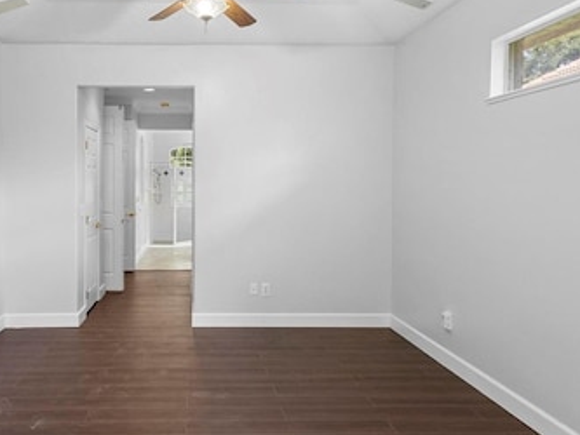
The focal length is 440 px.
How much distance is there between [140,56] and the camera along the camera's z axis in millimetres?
3801

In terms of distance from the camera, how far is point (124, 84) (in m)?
3.80

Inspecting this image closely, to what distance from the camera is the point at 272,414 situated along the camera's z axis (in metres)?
2.72

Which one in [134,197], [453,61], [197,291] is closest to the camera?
[453,61]

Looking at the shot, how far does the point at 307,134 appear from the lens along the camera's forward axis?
4202mm

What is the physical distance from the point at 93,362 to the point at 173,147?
739 centimetres

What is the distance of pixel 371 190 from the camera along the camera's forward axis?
14.3 feet

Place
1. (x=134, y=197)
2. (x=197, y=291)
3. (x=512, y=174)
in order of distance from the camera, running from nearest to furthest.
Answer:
(x=512, y=174) < (x=197, y=291) < (x=134, y=197)

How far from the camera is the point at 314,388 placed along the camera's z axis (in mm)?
3122

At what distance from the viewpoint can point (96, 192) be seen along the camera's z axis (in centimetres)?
467

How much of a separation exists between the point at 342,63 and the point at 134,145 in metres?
3.55

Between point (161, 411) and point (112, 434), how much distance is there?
336mm

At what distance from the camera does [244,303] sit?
4260 millimetres

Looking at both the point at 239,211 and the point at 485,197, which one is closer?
the point at 485,197

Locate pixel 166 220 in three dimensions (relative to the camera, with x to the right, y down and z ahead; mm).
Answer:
(-2912, 42, 9894)

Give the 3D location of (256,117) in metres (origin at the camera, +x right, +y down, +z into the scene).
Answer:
(-0.34, -0.95, 4.10)

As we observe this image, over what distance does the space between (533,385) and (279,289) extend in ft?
6.80

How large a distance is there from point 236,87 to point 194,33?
0.62 metres

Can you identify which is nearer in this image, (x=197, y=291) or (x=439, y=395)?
(x=439, y=395)

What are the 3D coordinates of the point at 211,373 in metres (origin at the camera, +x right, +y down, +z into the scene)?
(-0.59, 1.10, 3.22)

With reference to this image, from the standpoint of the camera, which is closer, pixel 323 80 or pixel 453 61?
pixel 453 61

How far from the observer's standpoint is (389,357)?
377cm

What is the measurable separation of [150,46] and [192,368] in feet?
9.13
